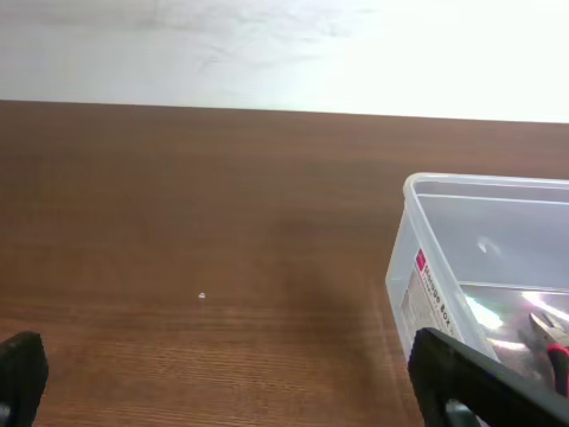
<question>from the fingertips, is the pliers under 50 centimeters away
Yes or no?</question>
<answer>yes</answer>
